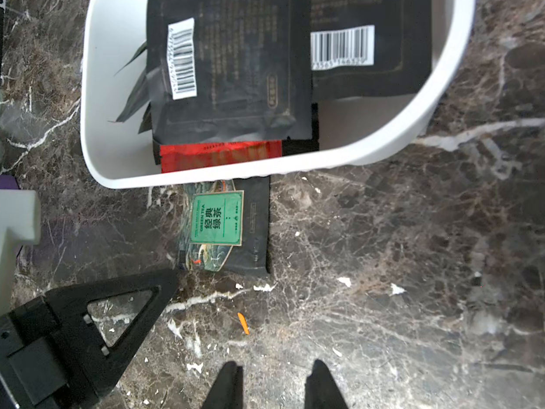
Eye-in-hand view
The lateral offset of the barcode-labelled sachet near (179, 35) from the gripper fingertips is five centimetres left.
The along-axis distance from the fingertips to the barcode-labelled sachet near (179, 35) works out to eleven centimetres.
